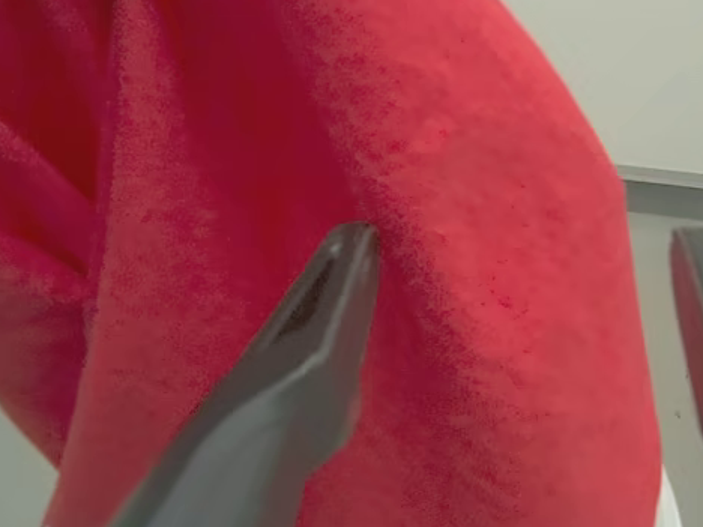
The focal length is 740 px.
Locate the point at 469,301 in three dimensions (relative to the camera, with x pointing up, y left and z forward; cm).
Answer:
(-0.6, -1.8, 11.0)

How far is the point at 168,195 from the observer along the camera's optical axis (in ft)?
0.399

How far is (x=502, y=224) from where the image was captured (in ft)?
0.360

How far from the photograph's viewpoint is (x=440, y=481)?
4.87 inches

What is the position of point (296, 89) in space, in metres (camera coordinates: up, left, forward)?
(0.025, 0.008, 0.109)

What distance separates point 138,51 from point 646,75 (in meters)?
0.768

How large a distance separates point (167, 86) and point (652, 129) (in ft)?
2.608

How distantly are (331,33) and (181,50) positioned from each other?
0.086ft

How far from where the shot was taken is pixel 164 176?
0.121 m

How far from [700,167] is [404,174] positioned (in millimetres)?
815

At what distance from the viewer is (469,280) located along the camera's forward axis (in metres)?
0.110

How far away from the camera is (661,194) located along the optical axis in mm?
904

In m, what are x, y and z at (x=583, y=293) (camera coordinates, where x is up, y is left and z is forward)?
(-0.005, -0.037, 0.116)

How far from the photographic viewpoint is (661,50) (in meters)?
0.747

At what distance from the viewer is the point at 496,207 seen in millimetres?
109

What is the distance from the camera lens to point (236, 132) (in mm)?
119
